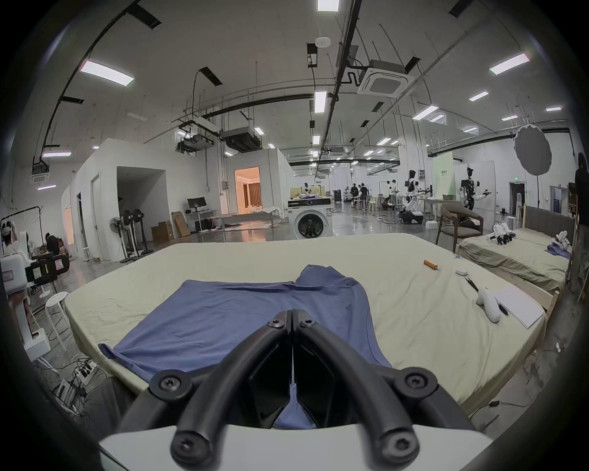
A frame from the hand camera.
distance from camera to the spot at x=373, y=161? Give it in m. 7.741 m.
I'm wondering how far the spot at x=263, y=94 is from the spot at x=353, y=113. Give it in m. 4.702 m.
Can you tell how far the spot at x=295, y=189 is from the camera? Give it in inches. 310.7 in.
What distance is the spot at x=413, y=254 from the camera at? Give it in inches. 29.3 in.
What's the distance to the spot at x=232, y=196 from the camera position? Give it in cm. 720.9 cm.
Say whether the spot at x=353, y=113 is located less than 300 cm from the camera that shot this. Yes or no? No.
